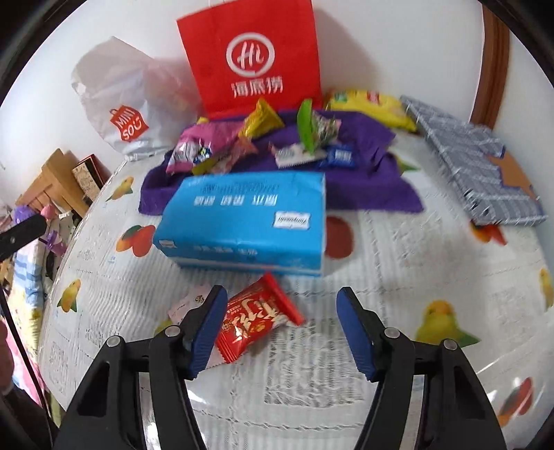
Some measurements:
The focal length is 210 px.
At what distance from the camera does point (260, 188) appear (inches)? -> around 7.1in
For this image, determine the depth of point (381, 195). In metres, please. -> around 0.213m
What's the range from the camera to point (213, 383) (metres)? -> around 0.139m
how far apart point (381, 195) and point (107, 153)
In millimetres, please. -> around 847mm
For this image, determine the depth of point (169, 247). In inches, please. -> around 7.0in
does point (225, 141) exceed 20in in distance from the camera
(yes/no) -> no
